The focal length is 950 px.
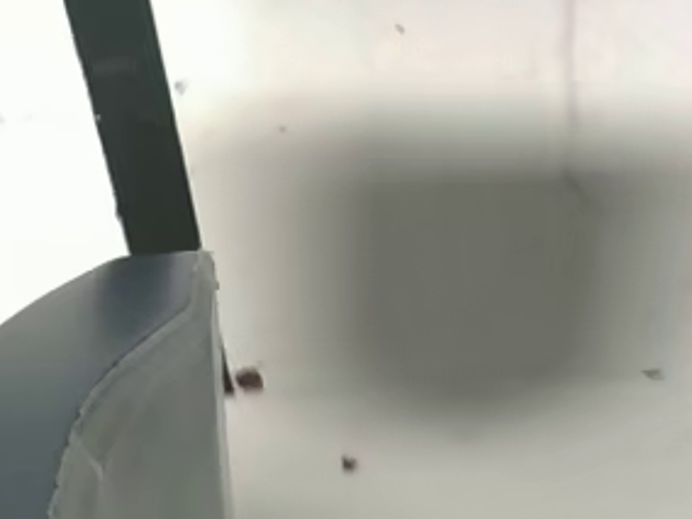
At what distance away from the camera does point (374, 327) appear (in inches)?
10.42

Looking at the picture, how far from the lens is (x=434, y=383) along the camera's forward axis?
27.4 cm

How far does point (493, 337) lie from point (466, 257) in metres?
0.027

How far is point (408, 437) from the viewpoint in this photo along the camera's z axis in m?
0.285

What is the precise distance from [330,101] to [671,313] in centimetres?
10.7

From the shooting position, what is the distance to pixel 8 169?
0.238 meters

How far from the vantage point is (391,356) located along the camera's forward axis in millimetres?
270

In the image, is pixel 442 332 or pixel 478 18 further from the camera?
pixel 442 332

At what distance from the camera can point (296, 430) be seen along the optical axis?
0.284m

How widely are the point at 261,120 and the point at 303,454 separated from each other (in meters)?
0.108

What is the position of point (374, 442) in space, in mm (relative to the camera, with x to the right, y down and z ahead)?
(8, 55, 286)

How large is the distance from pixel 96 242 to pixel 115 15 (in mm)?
61

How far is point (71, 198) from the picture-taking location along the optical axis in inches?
9.55

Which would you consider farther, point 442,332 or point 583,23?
point 442,332

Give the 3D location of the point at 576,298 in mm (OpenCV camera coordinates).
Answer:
(59, 11, 260)

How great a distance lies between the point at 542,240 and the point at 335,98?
0.065m

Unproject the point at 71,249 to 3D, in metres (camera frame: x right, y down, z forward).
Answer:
(-0.074, -0.003, 0.250)

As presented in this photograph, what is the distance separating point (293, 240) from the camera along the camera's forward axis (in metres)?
0.250

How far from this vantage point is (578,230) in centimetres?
25.0

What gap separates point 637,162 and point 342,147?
7.0cm
